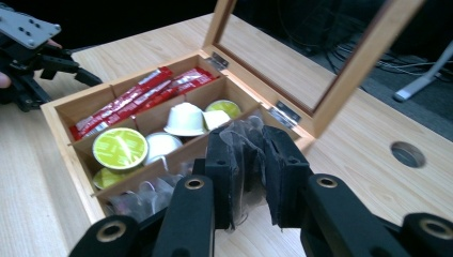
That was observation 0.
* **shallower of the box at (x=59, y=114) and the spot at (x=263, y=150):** the spot at (x=263, y=150)
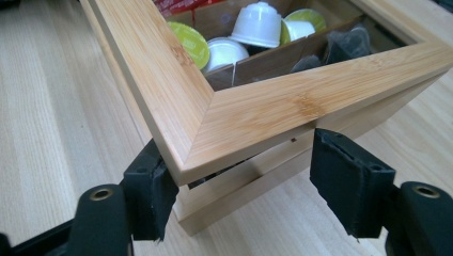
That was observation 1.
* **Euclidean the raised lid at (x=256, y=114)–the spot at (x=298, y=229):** 141 millimeters
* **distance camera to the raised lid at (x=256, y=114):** 83 millimeters
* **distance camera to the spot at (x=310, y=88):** 96 millimeters
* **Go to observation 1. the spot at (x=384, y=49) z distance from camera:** 203 millimeters
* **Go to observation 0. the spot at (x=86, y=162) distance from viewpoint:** 260 millimeters
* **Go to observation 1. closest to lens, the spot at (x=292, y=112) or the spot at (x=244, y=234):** the spot at (x=292, y=112)
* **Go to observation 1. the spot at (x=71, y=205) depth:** 183 millimeters
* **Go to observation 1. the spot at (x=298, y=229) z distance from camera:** 184 millimeters
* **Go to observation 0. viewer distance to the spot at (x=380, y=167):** 333 millimeters
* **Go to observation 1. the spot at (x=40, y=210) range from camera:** 180 millimeters
